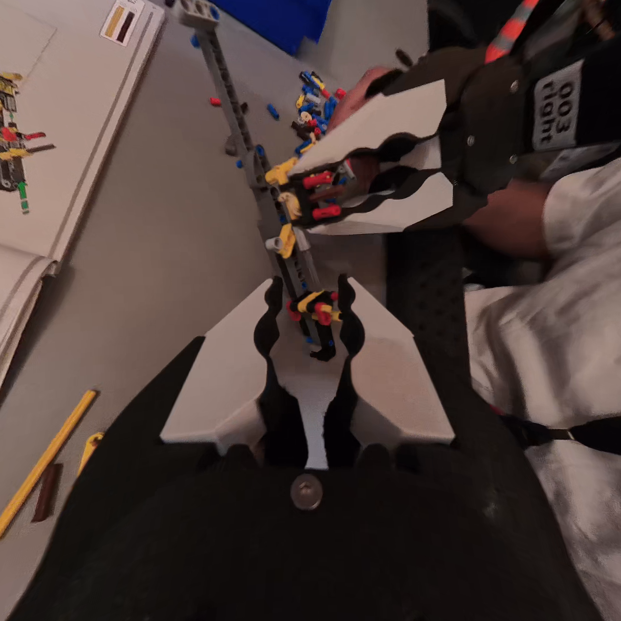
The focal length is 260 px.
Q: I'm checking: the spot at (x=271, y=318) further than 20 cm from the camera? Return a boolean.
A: false
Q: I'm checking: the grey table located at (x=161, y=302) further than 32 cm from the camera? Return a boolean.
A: false
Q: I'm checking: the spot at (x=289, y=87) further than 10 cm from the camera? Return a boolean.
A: true
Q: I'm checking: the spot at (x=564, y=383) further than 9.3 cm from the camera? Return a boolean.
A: true
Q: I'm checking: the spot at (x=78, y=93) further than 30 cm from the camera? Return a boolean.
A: false
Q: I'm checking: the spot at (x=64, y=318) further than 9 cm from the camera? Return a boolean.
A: true
